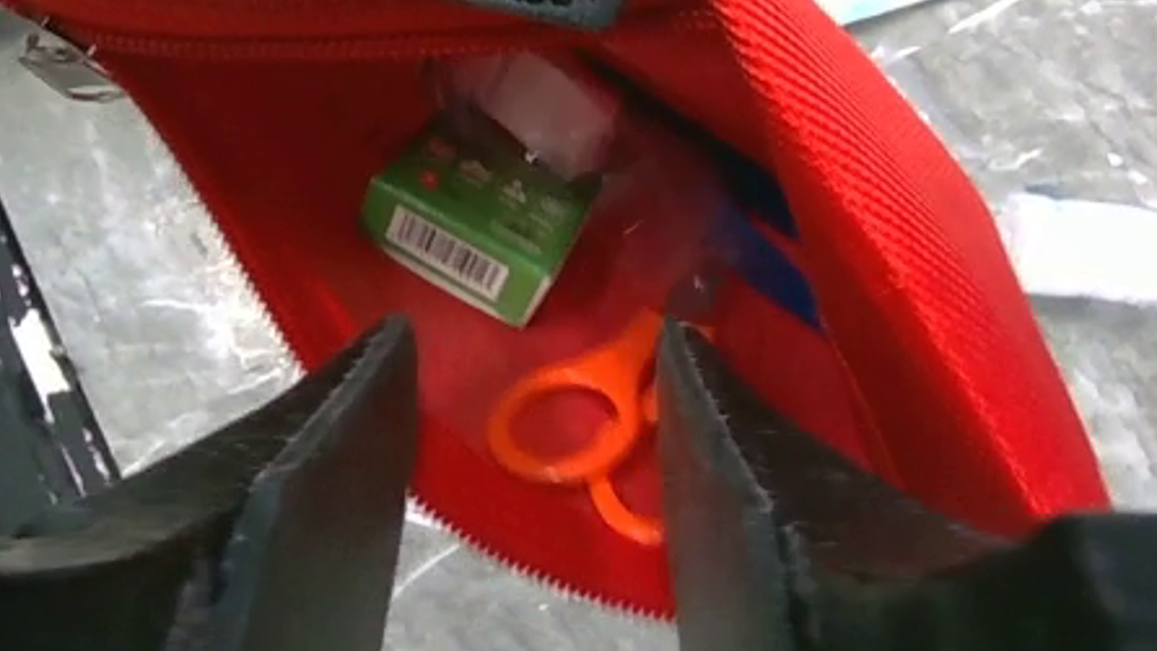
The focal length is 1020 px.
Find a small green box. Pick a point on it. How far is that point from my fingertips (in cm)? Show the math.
Where the fingertips would meet: pixel (532, 344), depth ≈ 14.9 cm
Small green box: pixel (460, 211), depth ≈ 16.0 cm
Ahead = object depth - fingertip depth = 16.0 - 14.9 = 1.1 cm
Right of the fingertips ≈ -1.2 cm
Down from the fingertips ≈ -1.9 cm
Total distance = √(ahead² + right² + down²) = √(1.1² + (-1.2)² + (-1.9)²) = 2.5 cm
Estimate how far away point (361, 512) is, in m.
0.117
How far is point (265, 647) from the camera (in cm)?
8.2
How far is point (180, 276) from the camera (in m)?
0.350
